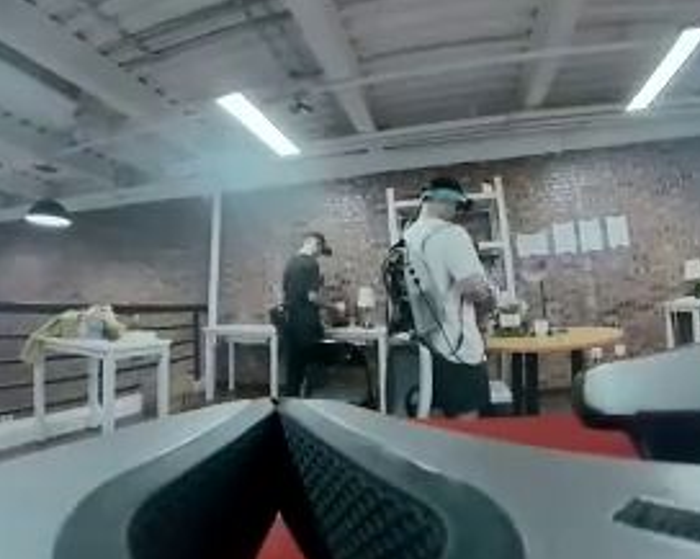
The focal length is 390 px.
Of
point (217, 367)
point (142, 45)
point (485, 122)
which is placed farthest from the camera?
point (217, 367)

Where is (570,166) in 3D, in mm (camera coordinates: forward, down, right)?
(3726, -1075, 2310)

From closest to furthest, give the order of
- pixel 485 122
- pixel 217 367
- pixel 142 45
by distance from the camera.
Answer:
1. pixel 142 45
2. pixel 485 122
3. pixel 217 367

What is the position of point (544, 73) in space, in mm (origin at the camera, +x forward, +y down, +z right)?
(2757, -1582, 1638)

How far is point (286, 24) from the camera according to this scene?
7.673ft

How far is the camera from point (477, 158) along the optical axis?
388.7cm

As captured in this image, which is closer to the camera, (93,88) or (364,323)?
(93,88)

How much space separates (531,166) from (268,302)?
125.43 inches

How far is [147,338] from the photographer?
2476 millimetres

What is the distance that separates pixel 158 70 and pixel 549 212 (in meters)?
3.962

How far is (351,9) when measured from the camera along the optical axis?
2281 millimetres

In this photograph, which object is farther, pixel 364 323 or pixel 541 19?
pixel 364 323

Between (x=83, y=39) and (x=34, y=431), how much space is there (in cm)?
293.3

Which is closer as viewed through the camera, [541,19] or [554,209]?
[541,19]

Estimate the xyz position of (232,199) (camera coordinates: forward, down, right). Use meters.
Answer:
(4.540, -0.960, -1.432)

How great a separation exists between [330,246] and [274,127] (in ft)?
5.535

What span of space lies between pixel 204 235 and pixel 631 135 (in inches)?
194.26

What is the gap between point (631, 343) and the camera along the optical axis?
3.542m

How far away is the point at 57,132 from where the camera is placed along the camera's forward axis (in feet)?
11.680

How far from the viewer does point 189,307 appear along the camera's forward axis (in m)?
4.146

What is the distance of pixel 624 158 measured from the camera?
11.807 ft

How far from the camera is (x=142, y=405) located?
3252 mm

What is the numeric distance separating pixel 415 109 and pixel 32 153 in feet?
14.627
